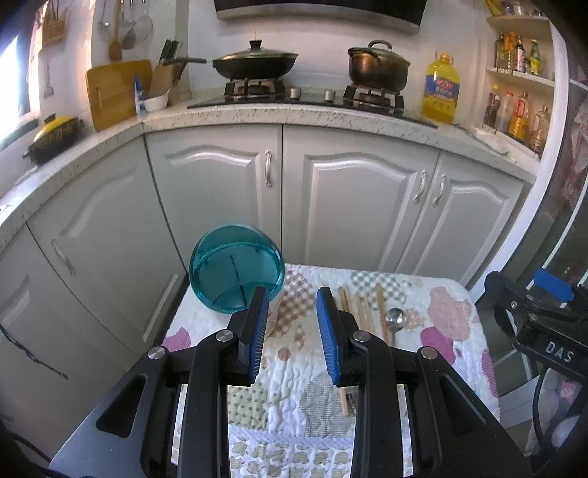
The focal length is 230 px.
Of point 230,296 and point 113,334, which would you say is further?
point 113,334

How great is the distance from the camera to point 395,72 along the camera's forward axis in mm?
538

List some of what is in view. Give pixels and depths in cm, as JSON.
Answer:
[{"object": "metal spoon", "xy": [394, 320], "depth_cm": 33.9}, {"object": "oil bottle", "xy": [441, 88], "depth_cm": 65.6}, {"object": "quilted table", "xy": [452, 324], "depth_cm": 33.1}, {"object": "wok", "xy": [255, 62], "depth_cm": 57.1}]

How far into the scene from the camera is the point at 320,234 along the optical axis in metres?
0.753

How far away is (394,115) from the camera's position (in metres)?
0.543

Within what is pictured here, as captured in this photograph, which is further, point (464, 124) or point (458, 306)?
point (464, 124)

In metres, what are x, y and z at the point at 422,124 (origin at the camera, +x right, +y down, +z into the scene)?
(0.377, -0.334, 0.506)

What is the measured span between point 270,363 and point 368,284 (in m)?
0.233

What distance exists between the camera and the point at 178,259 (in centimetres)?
92.2

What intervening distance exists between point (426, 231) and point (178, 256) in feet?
3.302

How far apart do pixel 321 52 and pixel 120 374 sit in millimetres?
1515

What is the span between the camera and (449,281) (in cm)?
41.3

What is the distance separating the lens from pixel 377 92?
0.672 metres

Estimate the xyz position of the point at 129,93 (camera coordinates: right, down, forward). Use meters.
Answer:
(-0.695, -0.633, 0.630)

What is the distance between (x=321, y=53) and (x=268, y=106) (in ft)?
2.107

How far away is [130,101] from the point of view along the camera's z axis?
65.2 centimetres

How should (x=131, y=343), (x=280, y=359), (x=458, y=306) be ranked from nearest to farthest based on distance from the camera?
(x=280, y=359) < (x=458, y=306) < (x=131, y=343)

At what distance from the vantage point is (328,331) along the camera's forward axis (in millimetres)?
88
